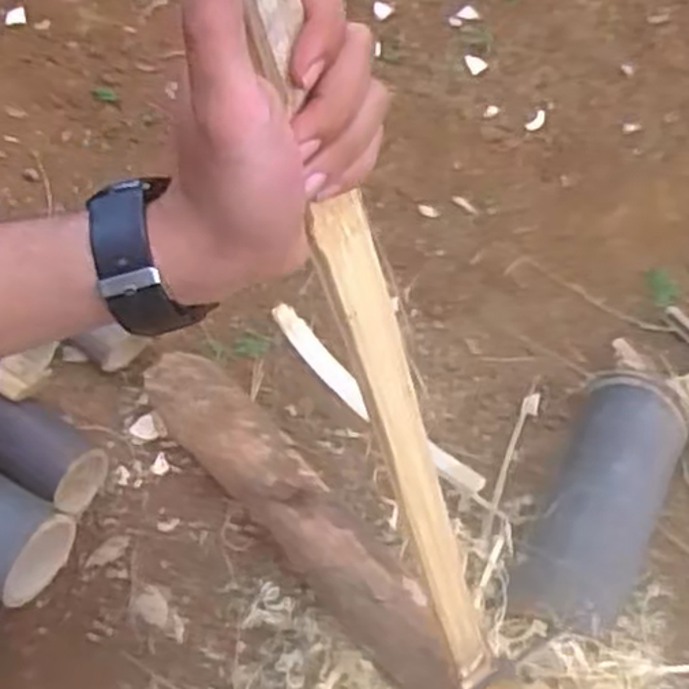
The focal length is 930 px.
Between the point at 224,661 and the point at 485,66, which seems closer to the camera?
the point at 224,661

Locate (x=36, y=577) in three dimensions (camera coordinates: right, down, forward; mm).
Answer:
(-241, 182, 713)

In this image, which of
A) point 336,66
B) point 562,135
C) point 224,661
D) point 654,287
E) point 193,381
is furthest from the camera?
point 562,135

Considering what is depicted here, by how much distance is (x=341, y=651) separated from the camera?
71.9 centimetres

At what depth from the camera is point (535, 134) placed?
1109 mm

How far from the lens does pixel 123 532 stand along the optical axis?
0.781 m

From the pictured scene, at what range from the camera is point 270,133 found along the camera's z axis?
0.966 ft

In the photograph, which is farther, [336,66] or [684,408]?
[684,408]

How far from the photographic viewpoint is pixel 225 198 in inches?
12.00

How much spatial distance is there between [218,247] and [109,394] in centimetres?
58.0

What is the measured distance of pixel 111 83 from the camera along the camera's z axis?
3.623 ft

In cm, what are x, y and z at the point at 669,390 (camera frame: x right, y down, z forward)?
(28.2, 4.0, 85.8)

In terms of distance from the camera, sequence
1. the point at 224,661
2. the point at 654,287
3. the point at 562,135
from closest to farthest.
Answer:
the point at 224,661
the point at 654,287
the point at 562,135

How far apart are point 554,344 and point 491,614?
0.975ft

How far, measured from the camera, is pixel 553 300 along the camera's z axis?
0.968 m

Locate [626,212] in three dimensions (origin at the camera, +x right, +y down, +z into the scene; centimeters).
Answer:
(30.2, -14.4, 104.5)

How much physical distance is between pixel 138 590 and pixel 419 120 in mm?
638

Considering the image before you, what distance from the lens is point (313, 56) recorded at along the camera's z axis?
1.016ft

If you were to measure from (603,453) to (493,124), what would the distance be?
468 mm

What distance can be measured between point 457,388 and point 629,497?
18.7 cm

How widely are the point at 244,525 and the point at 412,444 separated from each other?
0.349m

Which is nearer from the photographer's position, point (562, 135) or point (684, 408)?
point (684, 408)

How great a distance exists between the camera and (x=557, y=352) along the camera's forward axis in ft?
3.040
